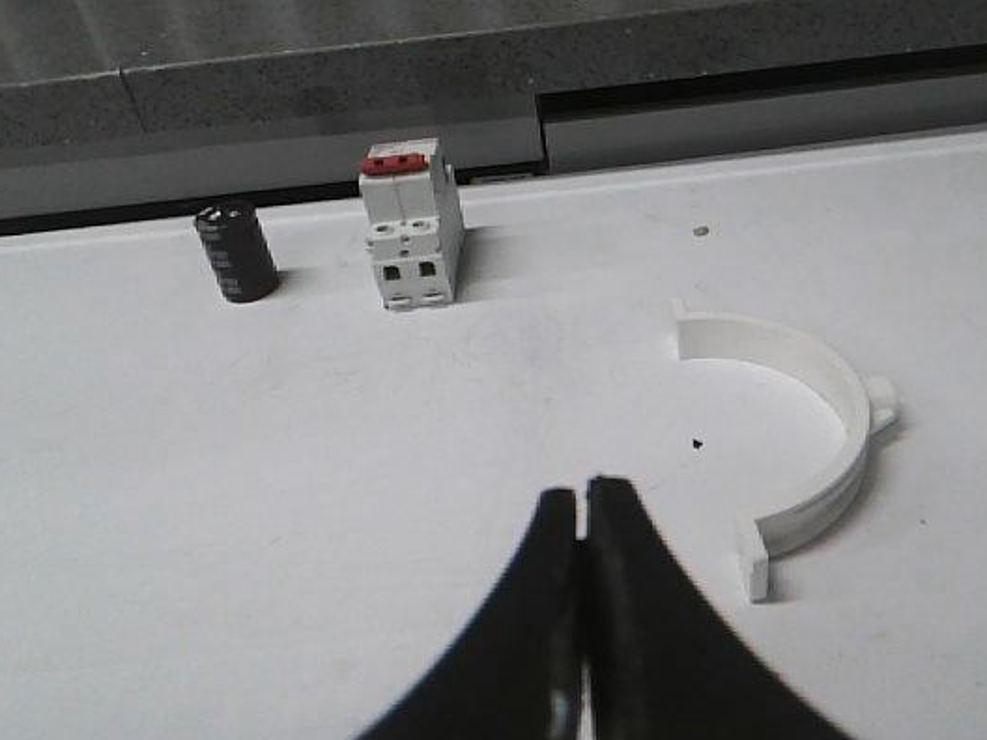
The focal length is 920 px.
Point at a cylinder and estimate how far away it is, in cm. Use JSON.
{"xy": [227, 227], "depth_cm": 46.2}
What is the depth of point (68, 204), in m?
0.59
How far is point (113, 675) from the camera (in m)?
0.30
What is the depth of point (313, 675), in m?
0.29
